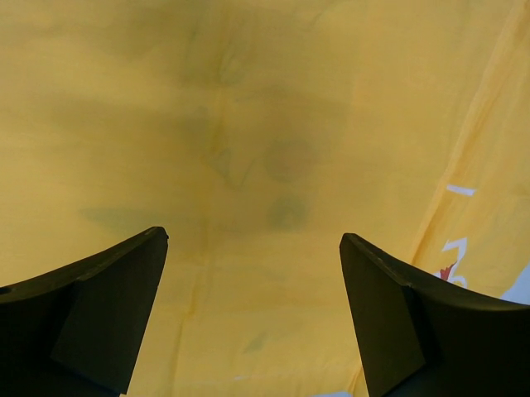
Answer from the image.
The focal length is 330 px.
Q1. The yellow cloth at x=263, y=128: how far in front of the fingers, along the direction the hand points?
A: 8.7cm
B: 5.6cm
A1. A

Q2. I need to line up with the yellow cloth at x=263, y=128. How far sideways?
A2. right: 0.4cm

